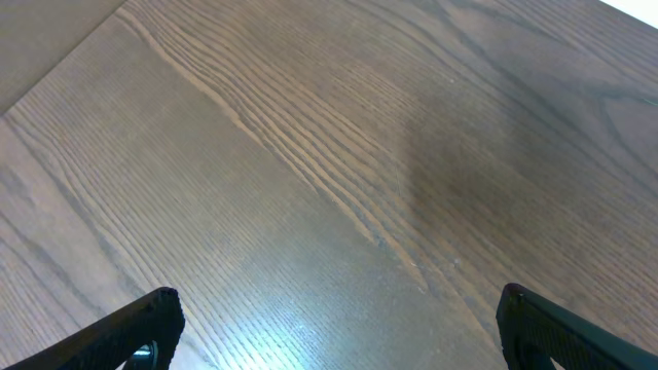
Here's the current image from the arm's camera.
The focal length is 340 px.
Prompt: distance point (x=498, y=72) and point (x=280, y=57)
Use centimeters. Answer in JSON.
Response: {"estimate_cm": 23.7}

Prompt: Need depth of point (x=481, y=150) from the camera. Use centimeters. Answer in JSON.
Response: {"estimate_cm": 32.4}

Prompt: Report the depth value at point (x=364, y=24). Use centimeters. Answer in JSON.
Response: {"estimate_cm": 38.0}

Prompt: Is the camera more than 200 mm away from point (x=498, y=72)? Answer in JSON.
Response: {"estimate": true}

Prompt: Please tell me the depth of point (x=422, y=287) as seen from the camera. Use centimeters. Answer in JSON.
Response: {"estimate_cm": 30.0}

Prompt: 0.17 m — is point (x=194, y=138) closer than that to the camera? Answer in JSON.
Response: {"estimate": false}

